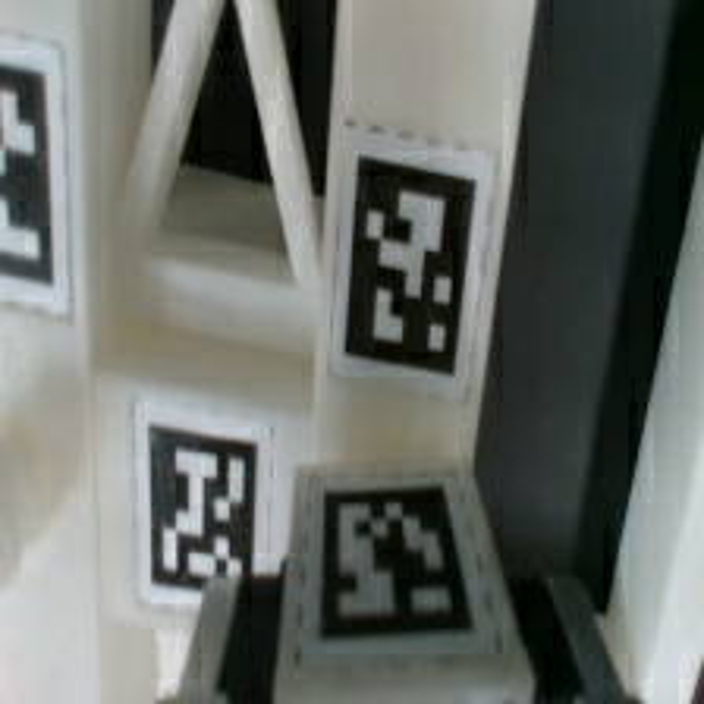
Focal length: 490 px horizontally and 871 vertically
To grasp the square tag seen at x=413, y=215, the gripper must open about two centimetres.
The distance from the camera to the square tag seen at x=413, y=215 is eight centimetres.
